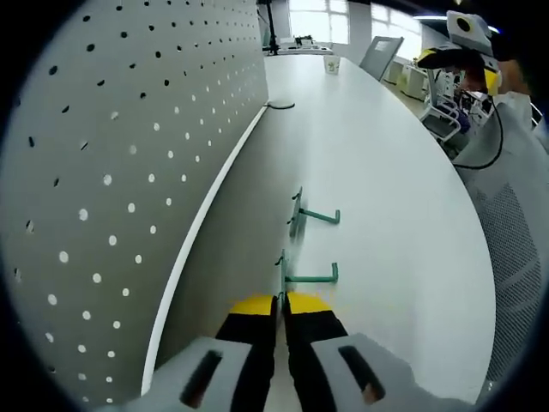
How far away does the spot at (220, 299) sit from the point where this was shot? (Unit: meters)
It's about 0.123 meters away.
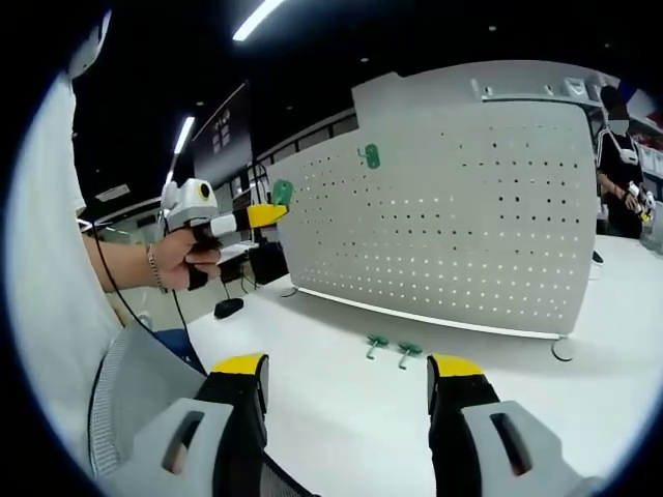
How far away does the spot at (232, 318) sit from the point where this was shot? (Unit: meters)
It's about 0.531 meters away.
